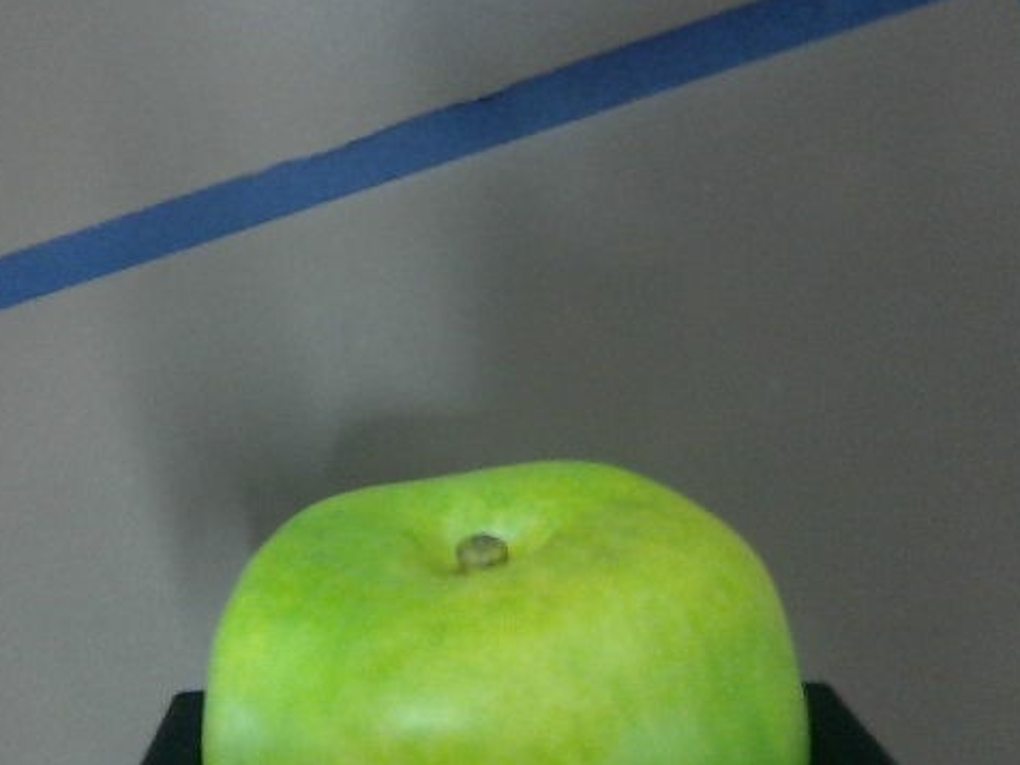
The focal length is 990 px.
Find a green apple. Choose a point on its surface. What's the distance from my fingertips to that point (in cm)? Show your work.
Where the fingertips would meet: at (496, 718), depth ≈ 16.0 cm
Green apple: at (521, 667), depth ≈ 12.1 cm
Ahead = object depth - fingertip depth = 12.1 - 16.0 = -3.9 cm
Right of the fingertips ≈ 0.0 cm
Down from the fingertips ≈ -2.0 cm
Distance = sqrt(ahead^2 + right^2 + down^2) = sqrt((-3.9)^2 + 0.0^2 + (-2.0)^2) = 4.4 cm
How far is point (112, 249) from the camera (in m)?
0.190
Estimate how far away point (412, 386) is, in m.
0.185
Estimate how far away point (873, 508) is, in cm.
17.6
